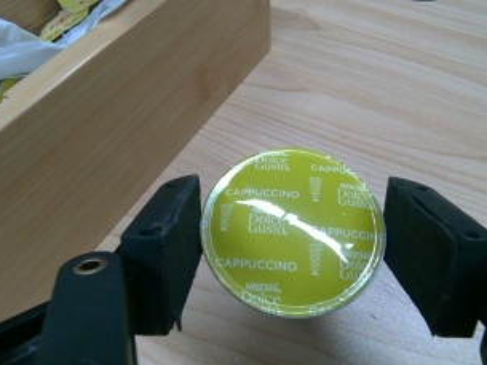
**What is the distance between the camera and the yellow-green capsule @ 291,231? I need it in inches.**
Roughly 3.4 in.

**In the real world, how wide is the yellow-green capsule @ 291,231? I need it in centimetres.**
Just about 4.5 cm.

